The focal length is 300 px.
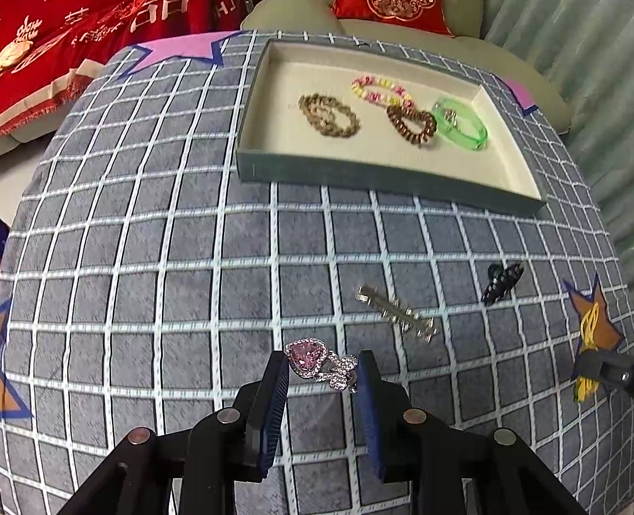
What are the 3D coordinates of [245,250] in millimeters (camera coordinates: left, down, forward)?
(49, -5, 202)

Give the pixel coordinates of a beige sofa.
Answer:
(299, 5)

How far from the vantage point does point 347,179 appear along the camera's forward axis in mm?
225

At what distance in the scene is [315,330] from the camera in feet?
0.604

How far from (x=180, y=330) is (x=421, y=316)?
162mm

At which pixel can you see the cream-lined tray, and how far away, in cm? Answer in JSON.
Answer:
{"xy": [367, 180], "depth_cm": 22.6}

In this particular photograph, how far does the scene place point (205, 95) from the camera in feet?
0.898

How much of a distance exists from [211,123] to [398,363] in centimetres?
26.0

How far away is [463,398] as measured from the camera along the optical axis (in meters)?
0.176

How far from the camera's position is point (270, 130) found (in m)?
0.253

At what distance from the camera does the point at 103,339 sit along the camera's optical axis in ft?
0.524

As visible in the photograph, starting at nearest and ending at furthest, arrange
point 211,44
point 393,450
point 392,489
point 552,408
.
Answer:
point 393,450, point 392,489, point 552,408, point 211,44

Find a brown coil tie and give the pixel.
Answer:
[411, 122]

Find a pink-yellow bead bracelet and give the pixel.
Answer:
(380, 88)

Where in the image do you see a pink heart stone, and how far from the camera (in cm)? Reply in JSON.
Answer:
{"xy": [319, 363], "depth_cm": 12.6}

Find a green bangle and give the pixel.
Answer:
[459,122]

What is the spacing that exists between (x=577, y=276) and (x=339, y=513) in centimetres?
33.6

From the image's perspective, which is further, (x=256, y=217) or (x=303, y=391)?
(x=256, y=217)

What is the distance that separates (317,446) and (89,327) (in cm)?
17.2

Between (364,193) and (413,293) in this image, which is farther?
(364,193)

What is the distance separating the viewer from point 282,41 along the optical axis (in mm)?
290

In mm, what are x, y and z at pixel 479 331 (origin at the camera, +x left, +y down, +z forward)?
(-123, 54, 199)

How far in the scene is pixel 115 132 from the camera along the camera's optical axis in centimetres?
24.0
